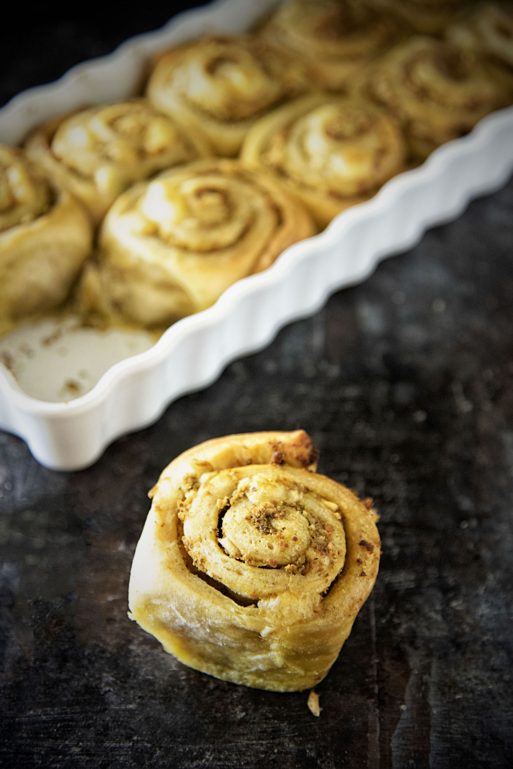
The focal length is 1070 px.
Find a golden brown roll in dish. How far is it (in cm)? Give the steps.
Pixel: (253, 561)
Edges: (246, 434), (262, 688)
Span in pixels = √((262 − 246)² + (688 − 434)²) = 255 px
True span ≈ 7.2 cm
Depth = focal length × true span ÷ span in pixels = 1070 × 7.2 ÷ 255 = 30.2 cm
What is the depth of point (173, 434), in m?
0.374
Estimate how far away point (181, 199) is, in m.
0.371
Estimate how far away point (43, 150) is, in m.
0.390
